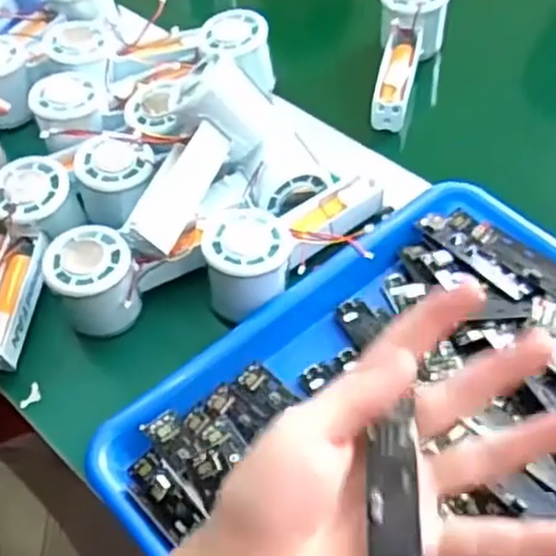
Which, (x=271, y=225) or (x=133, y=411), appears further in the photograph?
(x=271, y=225)

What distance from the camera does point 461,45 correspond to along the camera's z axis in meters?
1.28

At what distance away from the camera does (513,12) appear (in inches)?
47.36

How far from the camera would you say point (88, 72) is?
1.945 ft

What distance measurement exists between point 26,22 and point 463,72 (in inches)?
33.25

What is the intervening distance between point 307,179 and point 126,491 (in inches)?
9.82

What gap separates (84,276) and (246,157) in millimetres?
150

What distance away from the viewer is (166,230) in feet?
1.61

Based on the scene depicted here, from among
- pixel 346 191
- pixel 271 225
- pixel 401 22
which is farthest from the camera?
pixel 401 22

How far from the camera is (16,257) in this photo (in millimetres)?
512

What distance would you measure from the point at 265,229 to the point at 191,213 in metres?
0.06

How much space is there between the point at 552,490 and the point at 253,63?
40.7cm

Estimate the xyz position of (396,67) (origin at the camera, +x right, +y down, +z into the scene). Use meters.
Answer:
(0.101, -0.178, 0.622)

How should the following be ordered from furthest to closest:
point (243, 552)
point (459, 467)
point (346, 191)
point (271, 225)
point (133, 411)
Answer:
point (346, 191) > point (271, 225) > point (133, 411) > point (459, 467) > point (243, 552)

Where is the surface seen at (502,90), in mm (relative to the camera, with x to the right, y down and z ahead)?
(386, -322, 1257)

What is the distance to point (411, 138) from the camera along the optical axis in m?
1.37

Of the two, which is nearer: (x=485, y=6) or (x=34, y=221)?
(x=34, y=221)

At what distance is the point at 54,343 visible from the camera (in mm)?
505

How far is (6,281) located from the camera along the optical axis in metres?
0.50

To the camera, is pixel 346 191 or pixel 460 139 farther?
pixel 460 139

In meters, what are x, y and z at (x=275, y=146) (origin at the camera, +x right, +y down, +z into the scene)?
(-0.002, -0.097, 0.538)

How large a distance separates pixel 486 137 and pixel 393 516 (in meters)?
1.13

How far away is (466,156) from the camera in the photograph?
133.3 cm
